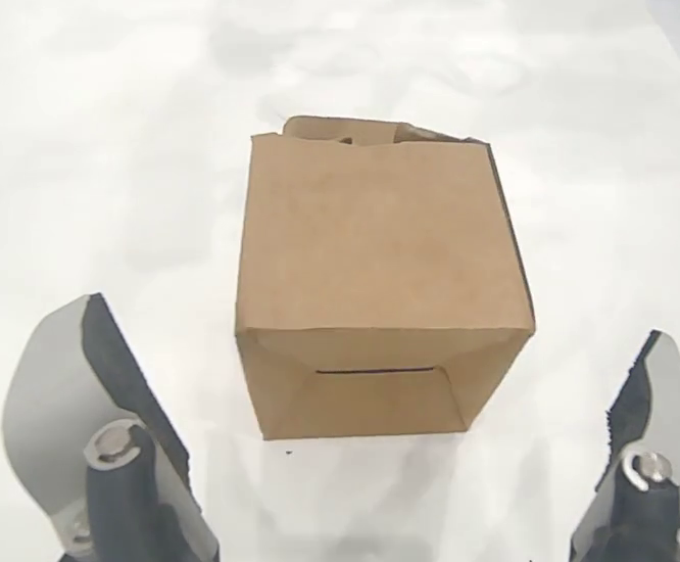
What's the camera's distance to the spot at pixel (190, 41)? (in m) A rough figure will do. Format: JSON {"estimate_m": 0.36}
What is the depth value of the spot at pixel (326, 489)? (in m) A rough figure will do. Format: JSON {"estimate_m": 0.18}
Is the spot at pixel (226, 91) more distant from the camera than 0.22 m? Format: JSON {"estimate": true}
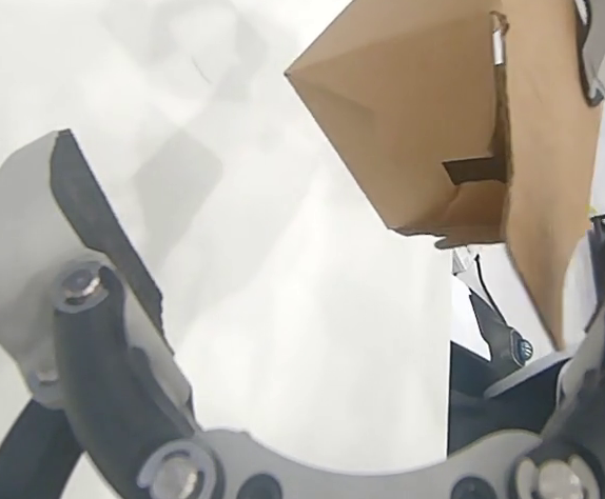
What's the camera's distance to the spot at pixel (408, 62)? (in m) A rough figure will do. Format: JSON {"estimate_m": 0.13}
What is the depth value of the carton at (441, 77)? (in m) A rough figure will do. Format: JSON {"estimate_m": 0.13}
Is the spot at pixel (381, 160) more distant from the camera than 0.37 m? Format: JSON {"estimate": false}
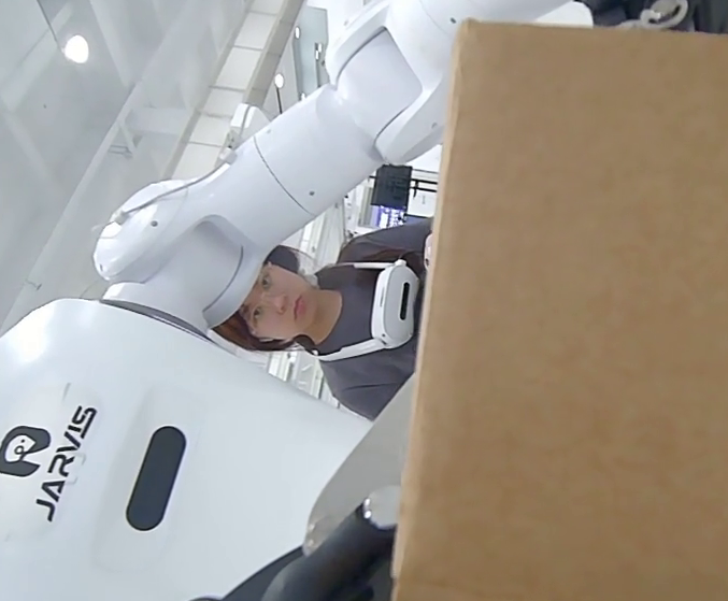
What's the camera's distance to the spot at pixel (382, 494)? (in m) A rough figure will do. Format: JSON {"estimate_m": 0.08}
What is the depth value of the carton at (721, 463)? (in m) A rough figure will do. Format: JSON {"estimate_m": 0.05}
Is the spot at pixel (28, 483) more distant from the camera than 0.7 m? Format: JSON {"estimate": false}
